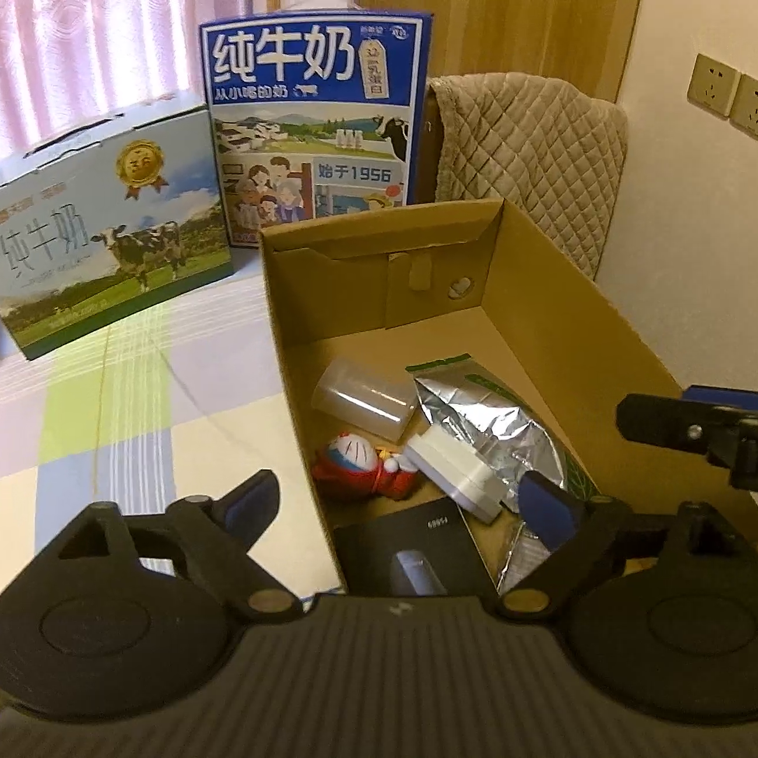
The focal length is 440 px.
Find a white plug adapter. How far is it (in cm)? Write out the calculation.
Location: (453, 470)
Opposite edges: (442, 490), (477, 451)
Size in the image = √((477 - 442)² + (490 - 451)²) = 52 px
Real size ≈ 3.1 cm
Depth = focal length · real size / size in the image = 440 · 3.1 / 52 = 26.2 cm
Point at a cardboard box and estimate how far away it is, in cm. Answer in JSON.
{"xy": [564, 326], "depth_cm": 32.0}
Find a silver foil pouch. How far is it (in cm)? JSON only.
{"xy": [488, 419], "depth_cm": 30.6}
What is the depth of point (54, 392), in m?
0.336
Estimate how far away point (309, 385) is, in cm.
36.7
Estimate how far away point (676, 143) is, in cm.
54.0
